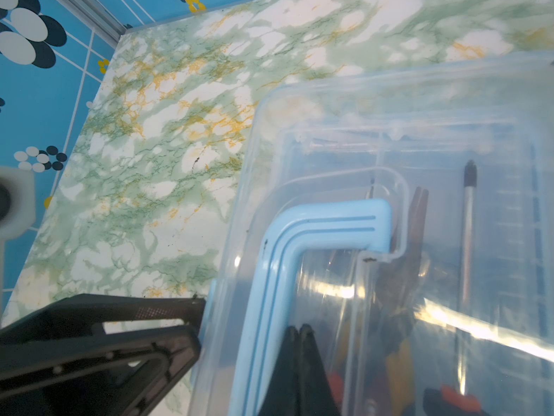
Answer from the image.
How far does the spot at [177, 67] lie from the point of view of this shot in cm? 40.4 cm
How far does the spot at [224, 156] lie from the point of view of this shot in cm? 30.7 cm
How far does the spot at [69, 366] lie from the point of view of this shot in cm? 10.1 cm
How far does the spot at [124, 268] lie from the point of view of this shot in cm? 33.2 cm
How far does the spot at [57, 204] lie from the point of view of this shot in cm? 44.9 cm
How far does the spot at [549, 24] lie from the point of view of this shot in cm? 18.3 cm
